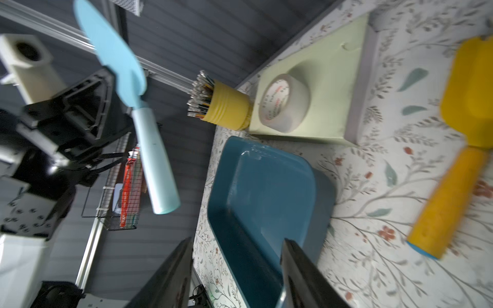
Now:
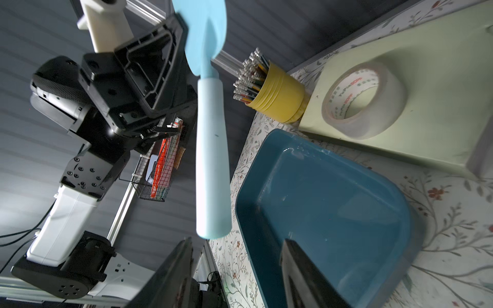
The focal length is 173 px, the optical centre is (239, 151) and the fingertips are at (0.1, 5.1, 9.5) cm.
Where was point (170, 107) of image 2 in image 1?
[113, 134]
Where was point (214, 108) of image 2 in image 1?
[148, 127]
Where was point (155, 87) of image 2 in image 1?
[97, 121]
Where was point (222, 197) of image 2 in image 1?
[166, 184]
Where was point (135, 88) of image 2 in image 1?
[77, 126]
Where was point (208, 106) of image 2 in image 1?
[143, 126]
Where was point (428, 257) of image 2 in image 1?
[340, 208]
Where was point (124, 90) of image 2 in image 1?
[66, 129]
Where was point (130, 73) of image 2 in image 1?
[69, 115]
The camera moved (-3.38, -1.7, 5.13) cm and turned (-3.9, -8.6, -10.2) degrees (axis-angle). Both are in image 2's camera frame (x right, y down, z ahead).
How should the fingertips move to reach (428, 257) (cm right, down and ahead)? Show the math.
Same point in image 1: (340, 208)
Lens distortion: small
Without the rotation = (340, 208) rotated by (3.9, 8.6, 10.2) degrees = (363, 221)
Parallax in x = 363 - 428 = -65 px
Pixels from centre = 363 - 239 = 124 px
Depth = (focal length · move right - pixels from centre · move ahead) / parallax = (173 · (-3.38) - 124 · 5.13) / (-65) = (-584.74 - 636.12) / (-65) = -1220.86 / (-65) = 18.8 cm
Right of the camera ≈ 20.7 cm
Down from the camera ≈ 10.9 cm
Offset = (right, down, depth) - fingertips = (20.7, 10.9, 18.8) - (0.1, 5.1, 9.5) = (20.6, 5.8, 9.3) cm
Would the fingertips close on that exact spot? no
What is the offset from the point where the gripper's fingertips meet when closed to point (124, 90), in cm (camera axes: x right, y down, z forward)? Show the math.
Same point in image 1: (66, 129)
Lens distortion: small
Without the rotation = (66, 129) rotated by (3.9, 8.6, 10.2) degrees = (116, 95)
Parallax in x = 116 - 124 = -8 px, too small to triangulate
Estimated depth ≈ 16.1 cm
Right of the camera ≈ -10.6 cm
Down from the camera ≈ -5.3 cm
Offset = (right, down, depth) - fingertips = (-10.6, -5.3, 16.1) - (0.1, 5.1, 9.5) = (-10.7, -10.4, 6.6) cm
Would the fingertips close on that exact spot? no
